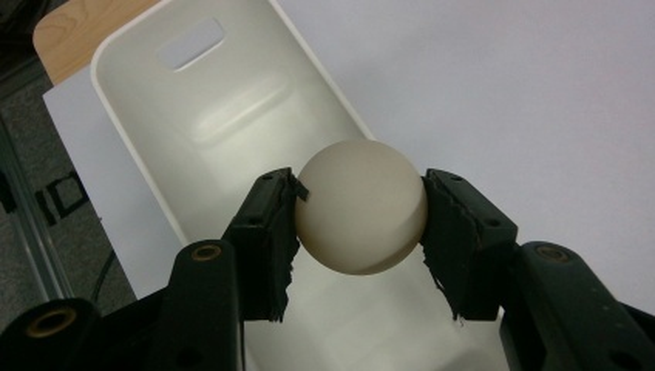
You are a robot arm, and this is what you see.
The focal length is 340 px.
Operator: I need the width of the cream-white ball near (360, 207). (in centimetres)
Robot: Approximately 3.8 centimetres.
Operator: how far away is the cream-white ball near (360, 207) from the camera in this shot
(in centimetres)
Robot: Approximately 9.4 centimetres.
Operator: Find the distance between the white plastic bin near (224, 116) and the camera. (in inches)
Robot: Approximately 10.0 inches.
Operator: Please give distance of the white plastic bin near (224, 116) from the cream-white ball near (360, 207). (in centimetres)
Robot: Approximately 19.2 centimetres.
